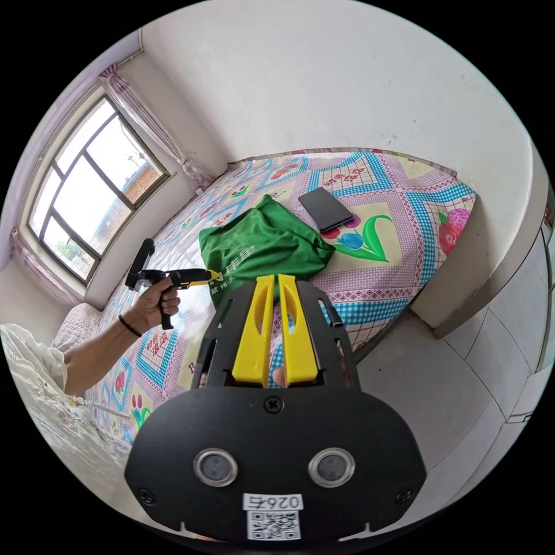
The surface at (x=205, y=195) and the surface at (x=148, y=293) sit about 62.9 in from each other.
The surface at (x=340, y=258) sits 13.9 in from the camera.
Between the surface at (x=203, y=245) and the surface at (x=148, y=293), the one more in the foreground is the surface at (x=148, y=293).
The z-distance from the camera to the surface at (x=376, y=255) is 12.7 in.
The distance between the camera and the surface at (x=398, y=175) comes out to 15.0 in.
Judging by eye, the surface at (x=352, y=287) is 12.4 in from the camera.
The estimated depth of the surface at (x=205, y=195) from the camera is 58.4 in.
